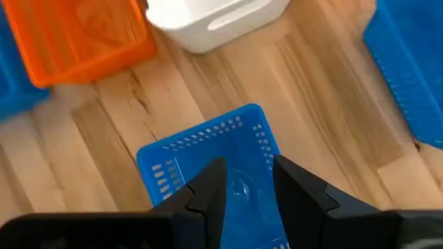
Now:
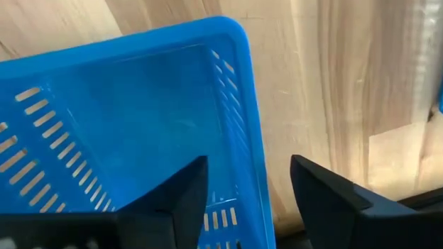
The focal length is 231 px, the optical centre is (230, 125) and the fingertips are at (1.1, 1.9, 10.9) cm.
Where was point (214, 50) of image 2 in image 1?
[252, 124]
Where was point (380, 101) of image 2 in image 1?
[369, 141]
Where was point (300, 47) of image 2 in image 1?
[300, 118]
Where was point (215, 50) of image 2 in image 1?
[252, 123]
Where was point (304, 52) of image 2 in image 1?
[303, 120]
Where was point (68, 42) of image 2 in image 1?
[181, 128]
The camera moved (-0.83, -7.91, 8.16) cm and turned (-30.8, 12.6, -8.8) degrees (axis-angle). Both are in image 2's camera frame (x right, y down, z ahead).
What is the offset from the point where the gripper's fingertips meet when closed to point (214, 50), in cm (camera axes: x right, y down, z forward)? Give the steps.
Match in image 1: (252, 124)
Lens distortion: small
Corrected for the turn = (252, 124) rotated by (30.8, -12.6, 8.8) degrees = (210, -14)
Shift in y = -14 - 50 = -64 px
Pixels from centre = -14 - 125 = -139 px
Depth = (focal length * move down - pixels from centre * move ahead) / shift = (231 * (-7.91) - (-139) * 8.16) / (-64) = (-1827.21 - (-1134.24)) / (-64) = -692.97 / (-64) = 10.8 cm
Right of the camera = (x - centre x) * depth / focal length = (214 - 230) * 10.8 / 231 = -0.7 cm
Down from the camera = (y - centre y) * depth / focal length = (50 - 125) * 10.8 / 231 = -3.5 cm
From the fingertips = (right, down, depth) - fingertips = (-0.7, -3.5, 10.8) - (1.1, 1.9, 10.9) = (-1.8, -5.4, -0.1) cm
Between the fingers? no
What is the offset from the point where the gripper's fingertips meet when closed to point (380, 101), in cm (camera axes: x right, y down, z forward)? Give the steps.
Match in image 1: (369, 141)
Lens distortion: small
Corrected for the turn = (369, 141) rotated by (30.8, -12.6, 8.8) degrees = (321, 32)
Shift in y = 32 - 101 = -69 px
Pixels from centre = 32 - 125 = -93 px
Depth = (focal length * move down - pixels from centre * move ahead) / shift = (231 * (-7.91) - (-93) * 8.16) / (-69) = (-1827.21 - (-758.88)) / (-69) = -1068.33 / (-69) = 15.5 cm
Right of the camera: about 10.2 cm
Down from the camera: about -1.7 cm
From the fingertips = (right, down, depth) - fingertips = (10.2, -1.7, 15.5) - (1.1, 1.9, 10.9) = (9.1, -3.6, 4.6) cm
Between the fingers? no
